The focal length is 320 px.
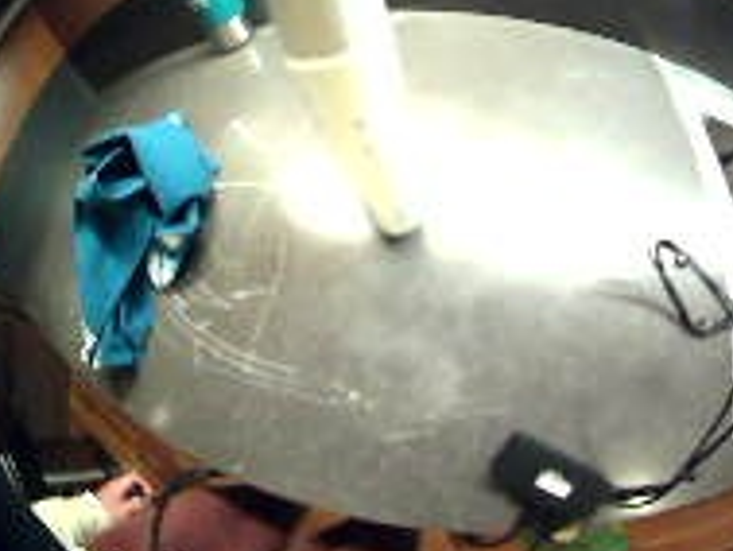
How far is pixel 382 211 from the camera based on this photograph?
0.228 m

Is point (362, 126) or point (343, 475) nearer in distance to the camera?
point (362, 126)

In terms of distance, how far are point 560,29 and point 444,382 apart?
18.77 inches

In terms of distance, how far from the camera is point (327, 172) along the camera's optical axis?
30.6 cm

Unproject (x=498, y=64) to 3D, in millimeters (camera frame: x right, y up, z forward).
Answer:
(145, 244, 289)

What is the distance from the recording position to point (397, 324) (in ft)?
0.782

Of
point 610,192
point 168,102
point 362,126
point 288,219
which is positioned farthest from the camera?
point 168,102

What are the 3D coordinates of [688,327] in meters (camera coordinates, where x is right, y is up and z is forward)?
(0.259, -0.055, 0.166)

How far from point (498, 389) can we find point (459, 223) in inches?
5.27

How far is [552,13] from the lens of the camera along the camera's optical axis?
0.918ft

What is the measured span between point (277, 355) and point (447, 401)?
143 millimetres

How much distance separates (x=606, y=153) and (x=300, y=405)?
357 millimetres

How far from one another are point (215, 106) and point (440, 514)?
21.87 inches

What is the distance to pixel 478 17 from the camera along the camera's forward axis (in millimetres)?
327

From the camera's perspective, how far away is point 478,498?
18.3 centimetres

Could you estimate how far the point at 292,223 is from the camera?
0.980 ft

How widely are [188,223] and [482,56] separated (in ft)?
1.260

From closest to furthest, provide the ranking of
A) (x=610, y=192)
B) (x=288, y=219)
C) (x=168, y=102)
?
(x=610, y=192) < (x=288, y=219) < (x=168, y=102)

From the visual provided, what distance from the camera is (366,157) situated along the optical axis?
6.52 inches

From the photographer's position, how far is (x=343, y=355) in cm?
24.8

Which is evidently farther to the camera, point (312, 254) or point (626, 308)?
point (312, 254)

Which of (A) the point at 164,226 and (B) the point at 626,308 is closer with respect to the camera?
(B) the point at 626,308

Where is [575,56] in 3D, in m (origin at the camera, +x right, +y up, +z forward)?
(0.254, 0.274, 0.270)
